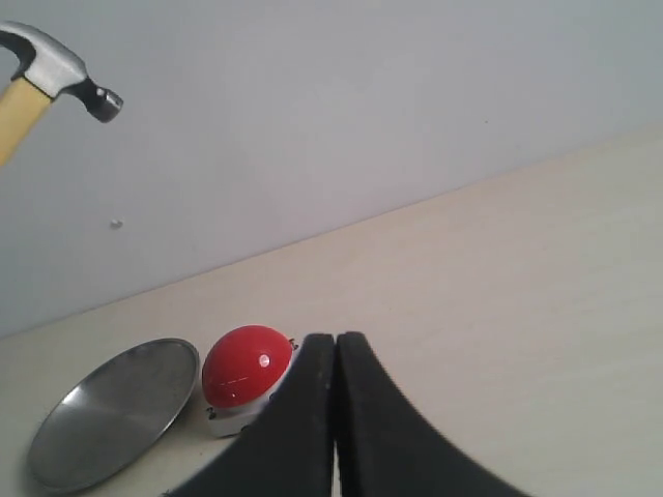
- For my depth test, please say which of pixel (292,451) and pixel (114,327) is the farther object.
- Pixel (114,327).
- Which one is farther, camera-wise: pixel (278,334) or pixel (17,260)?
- Pixel (17,260).
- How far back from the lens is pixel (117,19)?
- About 23.3 inches.
